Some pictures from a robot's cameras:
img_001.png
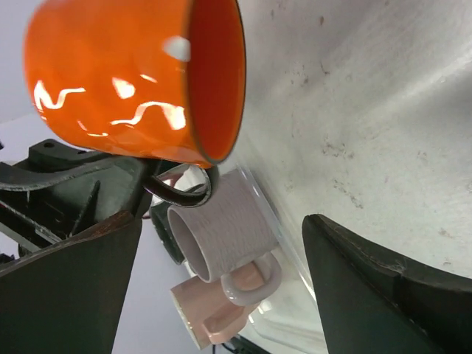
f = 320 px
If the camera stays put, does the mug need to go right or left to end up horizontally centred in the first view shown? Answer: right
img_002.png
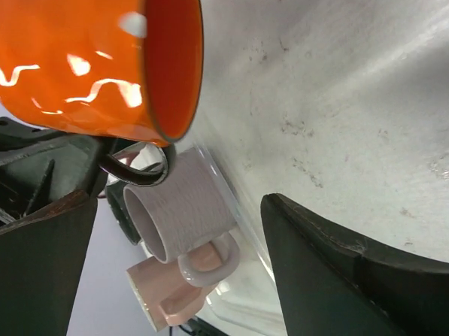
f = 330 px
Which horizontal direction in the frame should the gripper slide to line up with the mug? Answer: left
